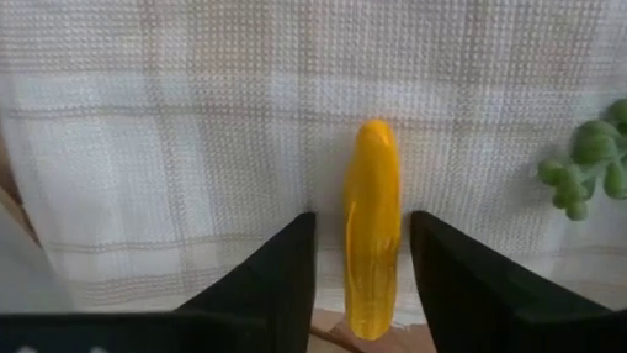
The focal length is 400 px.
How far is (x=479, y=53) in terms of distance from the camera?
0.09 metres

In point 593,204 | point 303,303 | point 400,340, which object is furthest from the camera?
point 400,340

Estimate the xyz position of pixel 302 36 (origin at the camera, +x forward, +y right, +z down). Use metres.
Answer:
(0.092, -0.003, -0.033)

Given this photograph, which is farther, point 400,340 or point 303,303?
point 400,340

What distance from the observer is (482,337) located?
67 millimetres

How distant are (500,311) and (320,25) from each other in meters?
0.07

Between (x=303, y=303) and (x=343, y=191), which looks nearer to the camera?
(x=303, y=303)

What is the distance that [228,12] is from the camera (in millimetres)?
91

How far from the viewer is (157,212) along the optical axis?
0.11 metres

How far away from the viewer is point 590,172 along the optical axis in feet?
0.31

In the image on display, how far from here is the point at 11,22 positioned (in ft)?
0.31

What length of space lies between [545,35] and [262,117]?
7.0 cm

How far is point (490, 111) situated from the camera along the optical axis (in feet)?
0.32

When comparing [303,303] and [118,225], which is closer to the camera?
[303,303]

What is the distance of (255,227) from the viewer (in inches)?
4.48

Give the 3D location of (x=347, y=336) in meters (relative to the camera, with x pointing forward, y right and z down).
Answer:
(0.154, 0.013, 0.061)

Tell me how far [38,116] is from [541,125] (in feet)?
0.41

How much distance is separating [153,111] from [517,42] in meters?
0.09

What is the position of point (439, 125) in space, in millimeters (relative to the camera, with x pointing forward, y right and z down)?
(99, 32, -13)

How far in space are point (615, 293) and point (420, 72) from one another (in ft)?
0.30

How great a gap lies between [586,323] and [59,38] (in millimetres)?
114

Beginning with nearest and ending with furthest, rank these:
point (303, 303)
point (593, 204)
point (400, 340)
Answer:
point (303, 303) < point (593, 204) < point (400, 340)

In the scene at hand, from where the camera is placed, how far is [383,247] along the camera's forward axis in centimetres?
10.3
